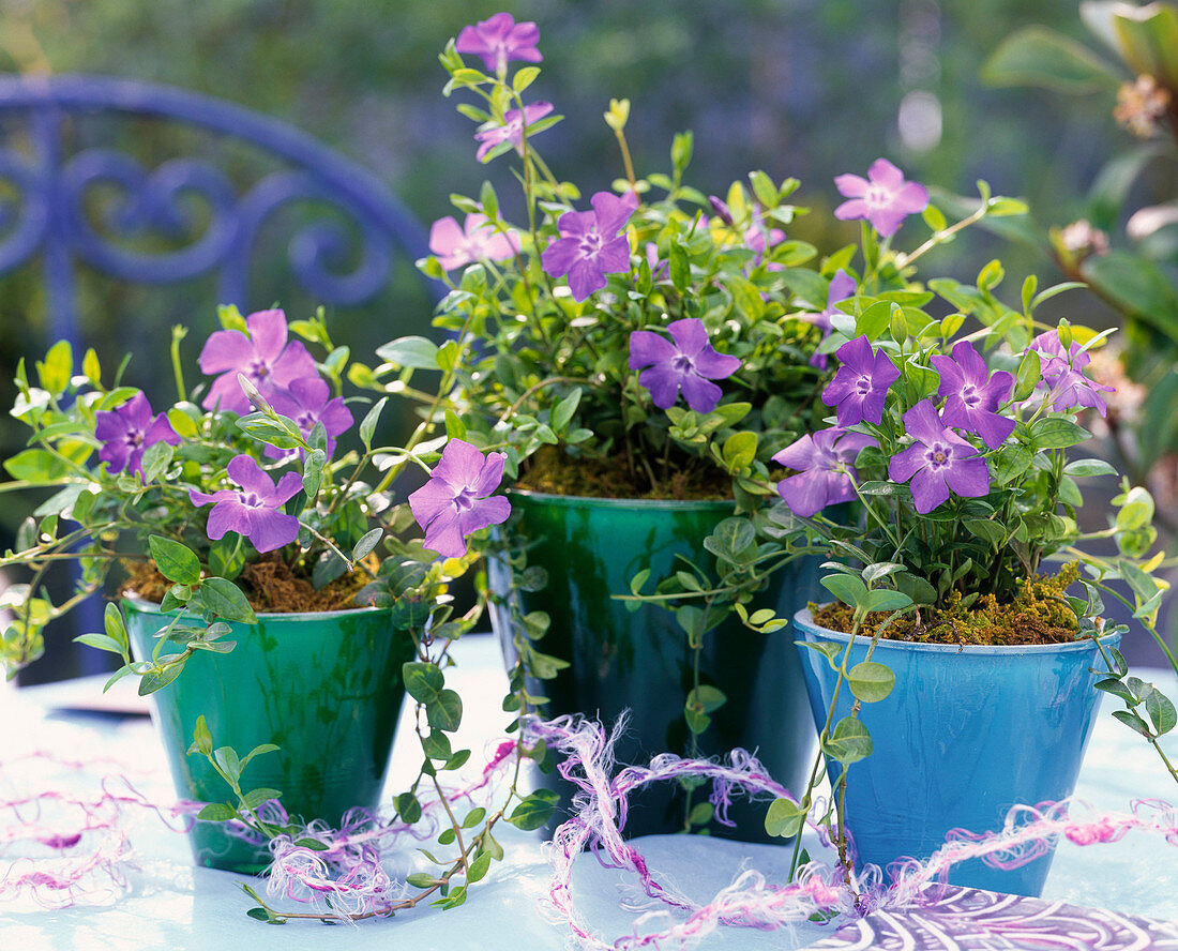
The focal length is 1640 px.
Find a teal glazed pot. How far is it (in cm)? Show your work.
Position in the image: (657, 646)
Opposite edges: (517, 491), (779, 840)
Span in the image = sqrt((779 - 517)^2 + (840 - 491)^2) = 436 px
Physical span ≈ 14.8 cm
Depth = focal length * physical span / span in the image = 1640 * 14.8 / 436 = 55.7 cm
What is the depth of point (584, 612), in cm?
55.7
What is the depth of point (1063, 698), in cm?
48.6
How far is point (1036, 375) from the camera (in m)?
0.484
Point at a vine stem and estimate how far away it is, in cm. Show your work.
Position in the image: (941, 237)
Opposite edges: (895, 266), (988, 207)
Span in the image = sqrt((988 - 895)^2 + (266 - 207)^2) = 110 px
Physical span ≈ 3.9 cm
Depth = focal length * physical span / span in the image = 1640 * 3.9 / 110 = 58.1 cm
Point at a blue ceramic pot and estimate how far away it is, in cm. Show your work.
Position in the image: (958, 742)
Opposite edges: (832, 766), (1093, 721)
Span in the image = sqrt((1093 - 832)^2 + (766 - 721)^2) = 265 px
Physical span ≈ 7.8 cm
Depth = focal length * physical span / span in the image = 1640 * 7.8 / 265 = 48.3 cm
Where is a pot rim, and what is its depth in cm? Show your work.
Position in the image: (956, 648)
Opposite edges: (799, 632), (1115, 646)
Span in the image = sqrt((1115 - 799)^2 + (646 - 632)^2) = 316 px
Physical span ≈ 9.1 cm
Depth = focal length * physical span / span in the image = 1640 * 9.1 / 316 = 47.2 cm
